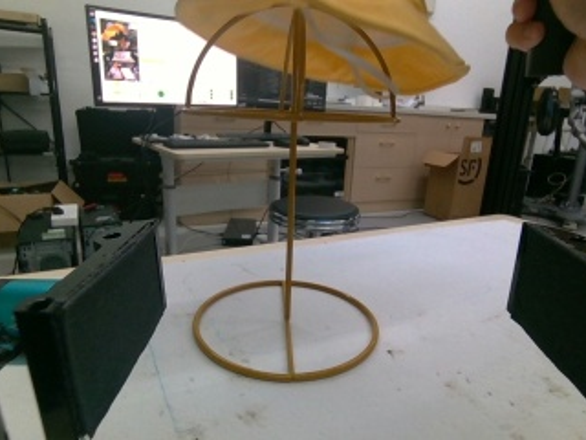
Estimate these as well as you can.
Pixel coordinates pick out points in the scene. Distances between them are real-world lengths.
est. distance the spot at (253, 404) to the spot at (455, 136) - 3437 millimeters
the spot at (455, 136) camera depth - 3297 millimeters
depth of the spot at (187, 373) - 282 millimeters
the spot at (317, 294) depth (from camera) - 408 millimeters
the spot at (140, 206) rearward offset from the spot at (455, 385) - 2444 millimeters
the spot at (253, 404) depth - 256 millimeters
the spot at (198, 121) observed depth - 2534 millimeters
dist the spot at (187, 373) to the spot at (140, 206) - 2636 millimeters
